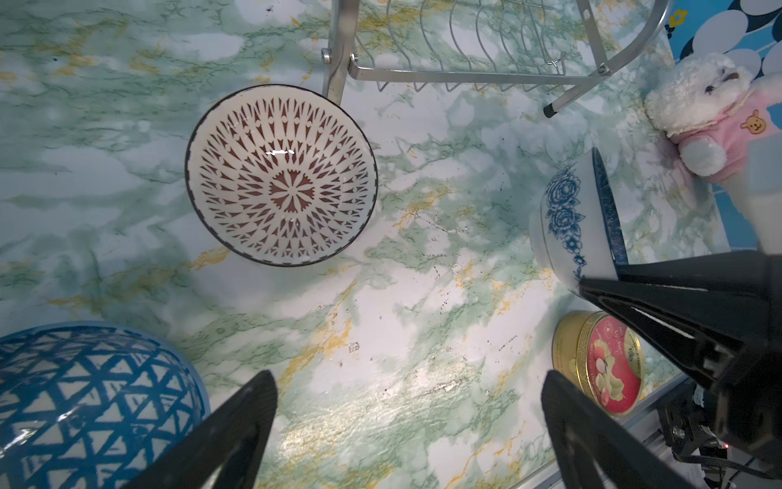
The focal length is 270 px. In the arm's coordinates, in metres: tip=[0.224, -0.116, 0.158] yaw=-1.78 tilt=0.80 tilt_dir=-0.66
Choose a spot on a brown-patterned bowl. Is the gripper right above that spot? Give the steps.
Brown-patterned bowl: at (281, 168)
Going straight down, the gripper lands at: (331, 335)
Error right in the image: about -0.049 m
Error up in the image: about 0.123 m
Image right, in the arm's axes = (cos(yaw), sin(yaw)) = (cos(-1.78), sin(-1.78)) = (-0.208, -0.978)
Image up, in the arm's axes = (-sin(yaw), cos(yaw)) = (0.978, -0.208)
Move = error right * image right + error up * image up = -0.049 * (-0.208, -0.978) + 0.123 * (0.978, -0.208) = (0.130, 0.022) m
New position = tip + move = (0.224, -0.116) + (0.130, 0.022) = (0.354, -0.094) m
Distance to move = sqrt(0.130^2 + 0.022^2) = 0.132 m
Lined up (within 0.02 m)? 0.132 >= 0.02, so no
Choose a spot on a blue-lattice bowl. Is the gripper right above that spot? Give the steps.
Blue-lattice bowl: at (104, 398)
Going straight down, the gripper lands at: (331, 335)
Error right in the image: about -0.131 m
Error up in the image: about -0.026 m
Image right, in the arm's axes = (cos(yaw), sin(yaw)) = (cos(-1.78), sin(-1.78)) = (-0.208, -0.978)
Image up, in the arm's axes = (-sin(yaw), cos(yaw)) = (0.978, -0.208)
Move = error right * image right + error up * image up = -0.131 * (-0.208, -0.978) + (-0.026) * (0.978, -0.208) = (0.002, 0.134) m
New position = tip + move = (0.224, -0.116) + (0.002, 0.134) = (0.226, 0.018) m
Distance to move = sqrt(0.002^2 + 0.134^2) = 0.134 m
Lined up (within 0.02 m)? 0.134 >= 0.02, so no
